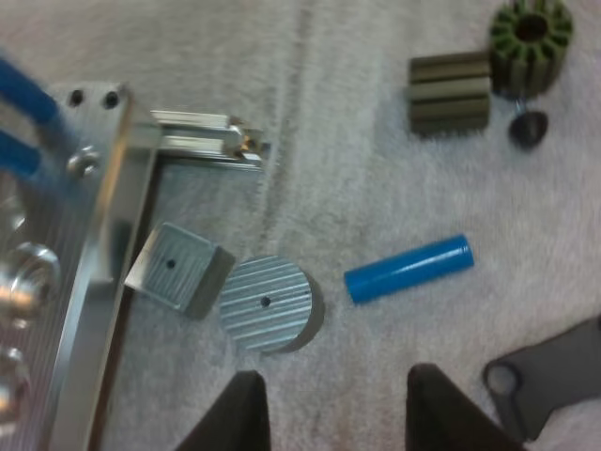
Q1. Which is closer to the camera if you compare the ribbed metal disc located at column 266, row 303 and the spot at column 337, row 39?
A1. the ribbed metal disc located at column 266, row 303

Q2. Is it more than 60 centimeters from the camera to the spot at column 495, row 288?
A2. no

